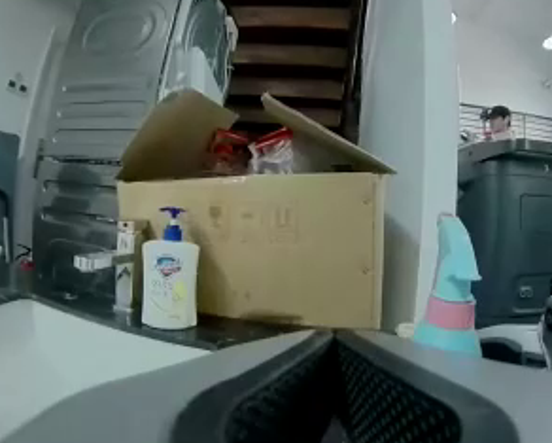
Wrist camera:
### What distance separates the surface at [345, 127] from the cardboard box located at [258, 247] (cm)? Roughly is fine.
183 cm.

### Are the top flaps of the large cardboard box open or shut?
The top flaps of the large cardboard box are open.

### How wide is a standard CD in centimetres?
A standard CD is 12 centimetres across.

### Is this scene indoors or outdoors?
Indoors.

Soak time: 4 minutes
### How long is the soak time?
The soak time is 4 minutes.

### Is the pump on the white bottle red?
No, it's blue.

